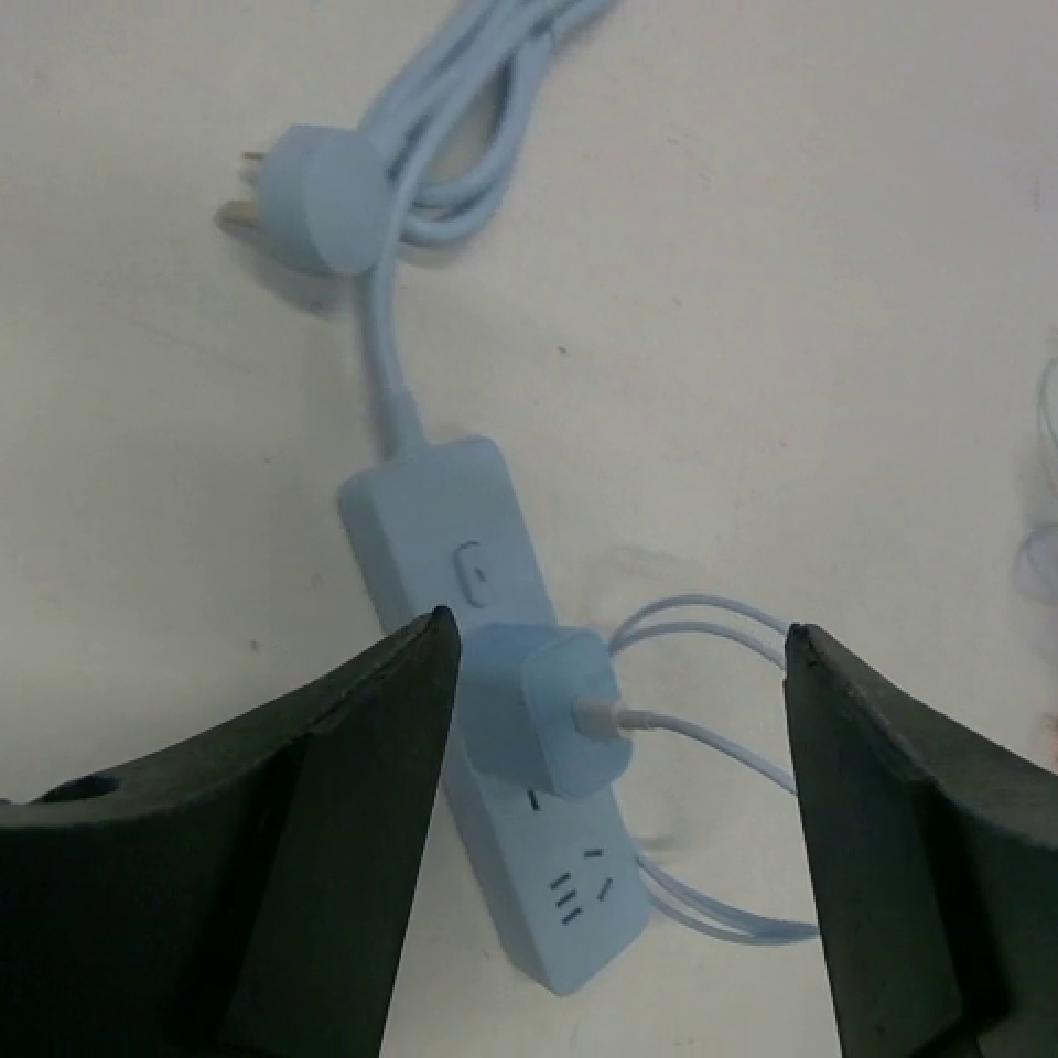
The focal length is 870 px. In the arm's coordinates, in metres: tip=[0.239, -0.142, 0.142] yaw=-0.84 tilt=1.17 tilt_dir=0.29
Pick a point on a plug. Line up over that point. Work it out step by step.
Plug: at (320, 203)
Spot straight below the gripper: (306, 628)
Gap right in the picture ≈ -0.019 m
Gap up in the picture ≈ 0.106 m
Picture right, in the arm's axes = (cos(yaw), sin(yaw)) = (cos(-0.84), sin(-0.84)) = (0.667, -0.745)
Picture up, in the arm's axes = (-sin(yaw), cos(yaw)) = (0.745, 0.667)
Move = gap right × picture right + gap up × picture up = -0.019 × (0.667, -0.745) + 0.106 × (0.745, 0.667) = (0.066, 0.085) m
New position = tip + move = (0.239, -0.142) + (0.066, 0.085) = (0.305, -0.057) m
Distance to move = √(0.066² + 0.085²) = 0.108 m
Lined up before the move (within 0.02 m)? 0.108 ≥ 0.02, so no
